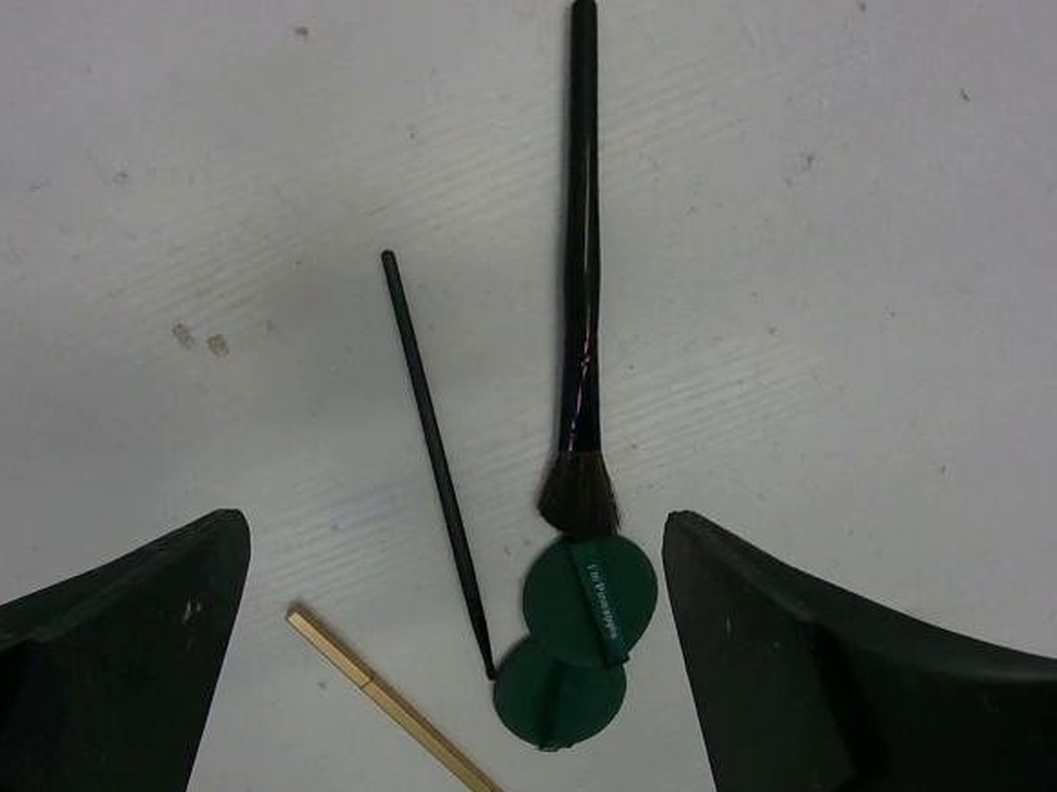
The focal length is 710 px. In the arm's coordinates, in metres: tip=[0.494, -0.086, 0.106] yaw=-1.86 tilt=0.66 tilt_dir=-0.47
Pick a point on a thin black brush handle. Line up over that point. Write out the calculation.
Thin black brush handle: at (449, 504)
Where the gripper would land: (425, 426)
Error right in the image: about 0.009 m
Error up in the image: about -0.029 m
Image right, in the arm's axes = (cos(yaw), sin(yaw)) = (cos(-1.86), sin(-1.86)) = (-0.285, -0.958)
Image up, in the arm's axes = (-sin(yaw), cos(yaw)) = (0.958, -0.285)
Move = error right * image right + error up * image up = 0.009 * (-0.285, -0.958) + (-0.029) * (0.958, -0.285) = (-0.030, 0.000) m
Target = tip + move = (0.494, -0.086) + (-0.030, 0.000) = (0.464, -0.086) m
Length of the move = sqrt((-0.030)^2 + 0.000^2) = 0.030 m
Lined up already (within 0.02 m)? 0.030 >= 0.02, so no
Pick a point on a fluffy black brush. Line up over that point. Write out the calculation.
Fluffy black brush: at (578, 504)
Where the gripper would land: (425, 426)
Error right in the image: about 0.053 m
Error up in the image: about -0.029 m
Image right, in the arm's axes = (cos(yaw), sin(yaw)) = (cos(-1.86), sin(-1.86)) = (-0.285, -0.958)
Image up, in the arm's axes = (-sin(yaw), cos(yaw)) = (0.958, -0.285)
Move = error right * image right + error up * image up = 0.053 * (-0.285, -0.958) + (-0.029) * (0.958, -0.285) = (-0.043, -0.043) m
Target = tip + move = (0.494, -0.086) + (-0.043, -0.043) = (0.451, -0.129) m
Length of the move = sqrt((-0.043)^2 + (-0.043)^2) = 0.061 m
Lined up already (within 0.02 m)? 0.061 >= 0.02, so no
